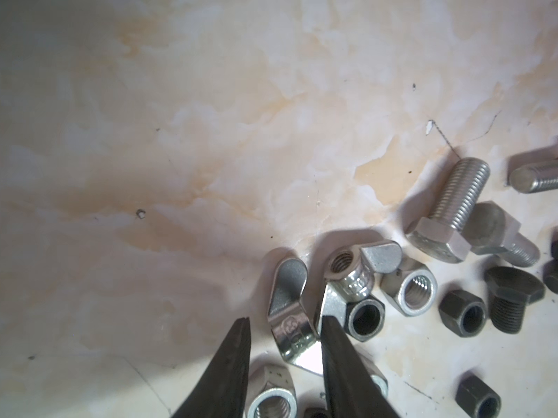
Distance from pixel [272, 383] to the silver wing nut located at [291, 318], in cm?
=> Approx. 3.2 centimeters
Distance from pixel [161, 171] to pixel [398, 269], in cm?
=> Approx. 12.0 centimeters
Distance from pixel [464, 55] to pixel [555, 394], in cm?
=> Approx. 23.9 centimeters
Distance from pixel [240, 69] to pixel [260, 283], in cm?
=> Approx. 8.9 centimeters
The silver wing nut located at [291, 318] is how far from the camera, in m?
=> Approx. 0.103 meters
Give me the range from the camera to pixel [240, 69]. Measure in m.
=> Approx. 0.096 meters
